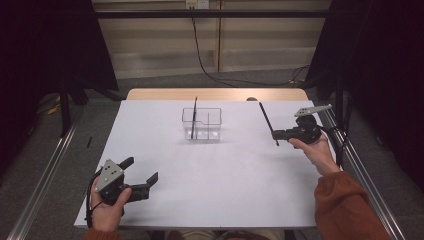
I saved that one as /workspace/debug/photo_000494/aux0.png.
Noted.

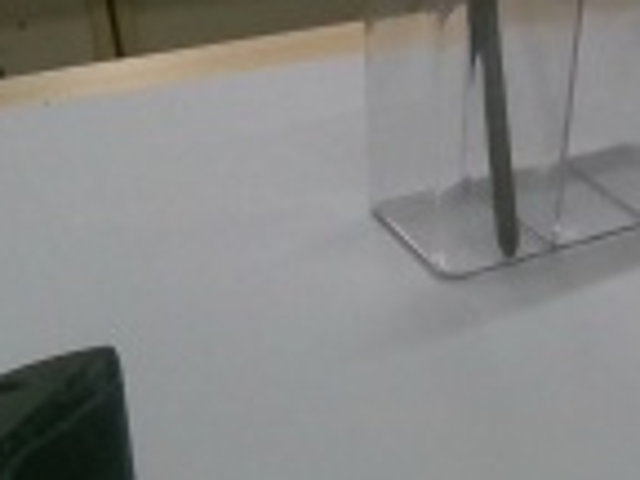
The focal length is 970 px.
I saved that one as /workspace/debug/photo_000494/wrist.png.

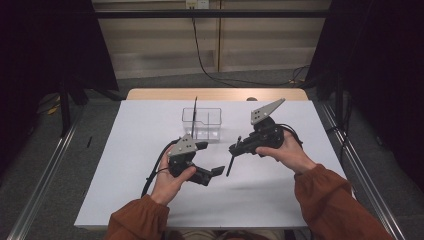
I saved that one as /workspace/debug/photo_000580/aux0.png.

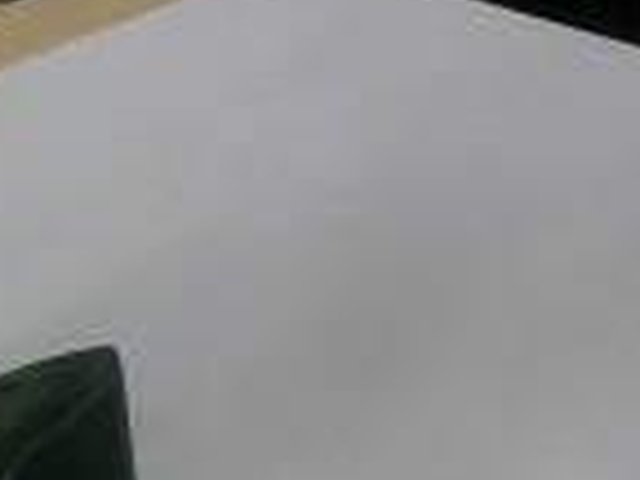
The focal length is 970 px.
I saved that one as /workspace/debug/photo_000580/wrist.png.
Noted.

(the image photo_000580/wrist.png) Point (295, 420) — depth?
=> 10.8 inches.
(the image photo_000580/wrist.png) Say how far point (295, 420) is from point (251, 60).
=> 9.6 inches.
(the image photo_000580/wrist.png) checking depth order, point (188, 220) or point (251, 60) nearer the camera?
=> Point (188, 220).
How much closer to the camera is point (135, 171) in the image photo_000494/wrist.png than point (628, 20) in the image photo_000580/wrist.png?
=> 24.7 inches.
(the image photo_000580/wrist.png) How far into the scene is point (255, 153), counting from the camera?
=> 15.8 inches.
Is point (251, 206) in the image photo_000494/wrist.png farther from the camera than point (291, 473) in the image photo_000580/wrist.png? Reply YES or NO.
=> YES.
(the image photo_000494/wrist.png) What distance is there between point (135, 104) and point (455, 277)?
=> 7.5 inches.
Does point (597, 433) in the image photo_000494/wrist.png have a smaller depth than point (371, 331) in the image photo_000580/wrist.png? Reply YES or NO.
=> YES.
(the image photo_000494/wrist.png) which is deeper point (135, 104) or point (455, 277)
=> Point (135, 104).
